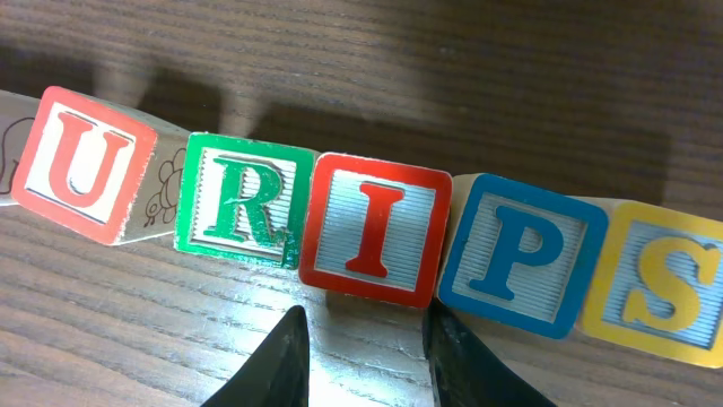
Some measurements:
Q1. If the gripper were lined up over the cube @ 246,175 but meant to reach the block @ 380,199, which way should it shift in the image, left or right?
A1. right

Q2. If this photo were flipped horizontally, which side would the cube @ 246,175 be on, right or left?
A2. right

